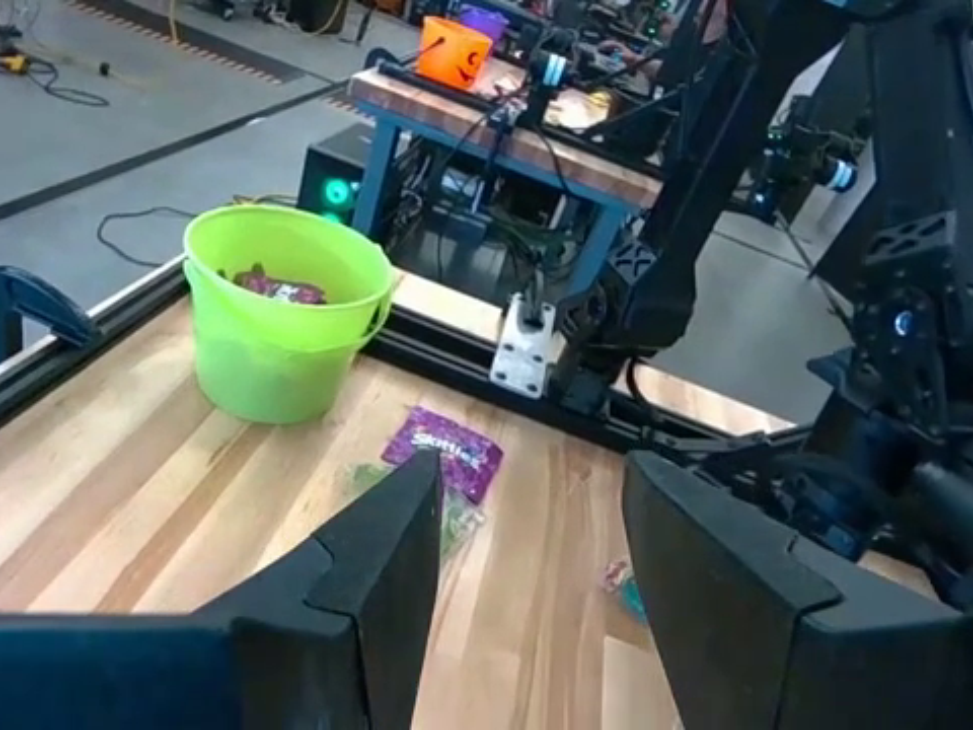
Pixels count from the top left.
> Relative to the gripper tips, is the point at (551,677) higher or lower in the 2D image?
lower
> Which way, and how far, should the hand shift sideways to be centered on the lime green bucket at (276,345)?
left: 14.4cm
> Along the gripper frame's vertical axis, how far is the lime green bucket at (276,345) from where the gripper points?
down: 7.5cm
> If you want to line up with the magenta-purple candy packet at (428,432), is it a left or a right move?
left
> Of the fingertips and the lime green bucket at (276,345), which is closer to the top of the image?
the lime green bucket at (276,345)
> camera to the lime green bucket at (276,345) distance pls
roughly 42.6cm
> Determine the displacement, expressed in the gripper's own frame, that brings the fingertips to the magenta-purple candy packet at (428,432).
left: 5.4cm / down: 17.4cm / forward: 38.8cm
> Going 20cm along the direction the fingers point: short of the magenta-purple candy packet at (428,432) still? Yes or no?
yes
